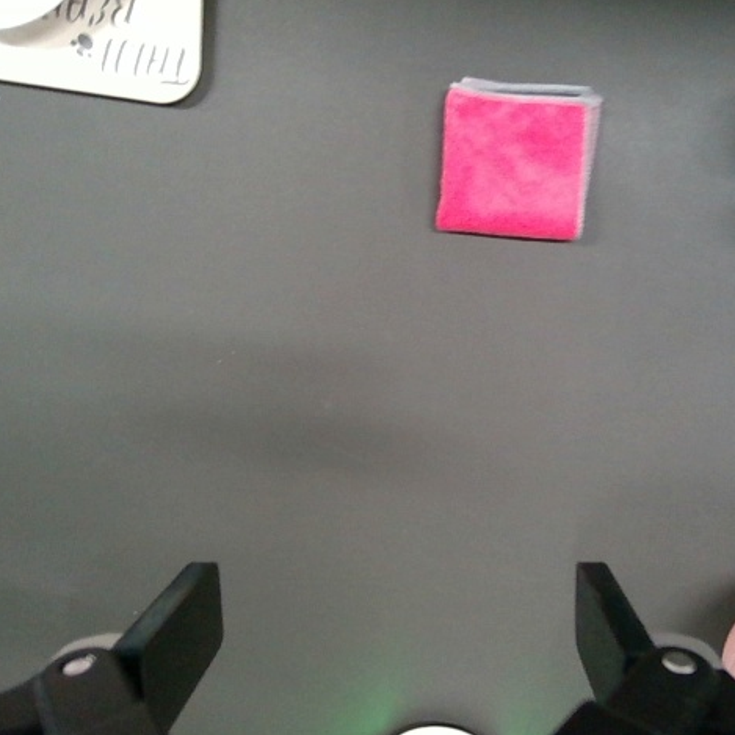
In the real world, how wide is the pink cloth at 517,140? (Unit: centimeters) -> 12
